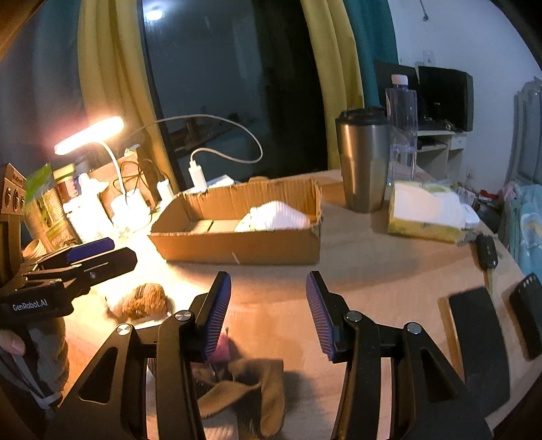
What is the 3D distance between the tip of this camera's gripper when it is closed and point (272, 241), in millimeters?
114

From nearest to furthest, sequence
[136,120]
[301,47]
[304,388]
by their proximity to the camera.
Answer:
[304,388], [136,120], [301,47]

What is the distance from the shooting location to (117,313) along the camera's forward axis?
22.5cm

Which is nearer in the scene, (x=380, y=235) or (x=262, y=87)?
(x=380, y=235)

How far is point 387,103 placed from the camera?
0.29 m

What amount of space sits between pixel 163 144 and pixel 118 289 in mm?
455

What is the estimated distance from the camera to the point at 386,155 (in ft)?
0.88

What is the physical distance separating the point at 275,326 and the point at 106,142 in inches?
26.15

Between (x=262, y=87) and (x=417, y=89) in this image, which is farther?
(x=417, y=89)

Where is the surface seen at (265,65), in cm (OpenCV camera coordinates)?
(-0.5, -68.9, 73.6)

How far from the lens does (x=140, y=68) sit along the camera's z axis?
391 millimetres

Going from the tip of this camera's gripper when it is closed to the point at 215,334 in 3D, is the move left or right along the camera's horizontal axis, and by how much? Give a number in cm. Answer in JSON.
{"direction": "left", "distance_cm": 2.4}

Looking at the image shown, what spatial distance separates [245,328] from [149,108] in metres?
0.60

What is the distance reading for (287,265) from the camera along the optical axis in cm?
27.4

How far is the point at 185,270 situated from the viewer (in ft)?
1.00

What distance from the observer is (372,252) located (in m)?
0.26

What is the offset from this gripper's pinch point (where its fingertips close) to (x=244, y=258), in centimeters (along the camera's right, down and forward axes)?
(-3.1, 1.2, 14.6)

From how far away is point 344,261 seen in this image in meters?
0.26

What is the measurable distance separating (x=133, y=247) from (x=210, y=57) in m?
0.77

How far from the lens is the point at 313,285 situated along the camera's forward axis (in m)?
0.10

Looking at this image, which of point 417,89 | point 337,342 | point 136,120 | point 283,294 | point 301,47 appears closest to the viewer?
point 337,342

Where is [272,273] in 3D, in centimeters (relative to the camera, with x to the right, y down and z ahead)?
(0.8, 6.9, 26.9)

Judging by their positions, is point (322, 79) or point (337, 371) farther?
point (322, 79)

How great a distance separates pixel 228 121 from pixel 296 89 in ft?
1.17

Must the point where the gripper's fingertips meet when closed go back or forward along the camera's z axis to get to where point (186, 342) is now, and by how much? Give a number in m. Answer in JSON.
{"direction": "back", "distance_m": 0.064}

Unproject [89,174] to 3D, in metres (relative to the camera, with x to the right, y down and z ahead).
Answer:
(-0.464, -0.124, 0.390)

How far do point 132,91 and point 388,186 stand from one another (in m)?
0.71
